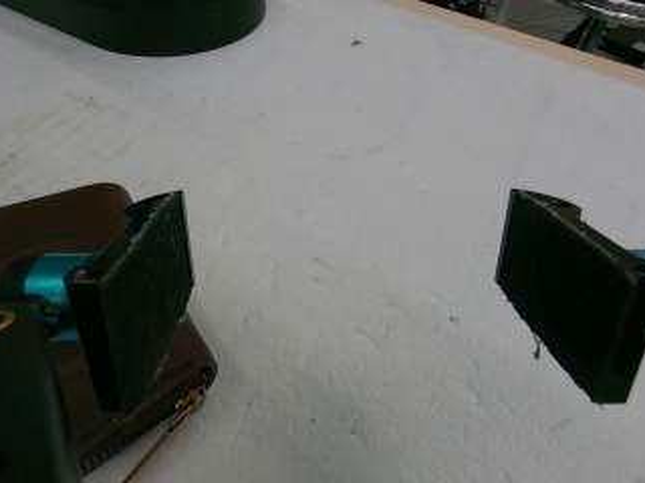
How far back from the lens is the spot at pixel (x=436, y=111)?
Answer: 0.28 metres.
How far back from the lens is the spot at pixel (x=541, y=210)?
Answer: 0.10 metres.
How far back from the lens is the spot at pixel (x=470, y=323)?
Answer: 0.18 metres.
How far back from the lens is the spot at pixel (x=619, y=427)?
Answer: 0.16 metres.
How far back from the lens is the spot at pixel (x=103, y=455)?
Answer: 0.13 metres.
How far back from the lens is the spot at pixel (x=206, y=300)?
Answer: 0.18 metres.
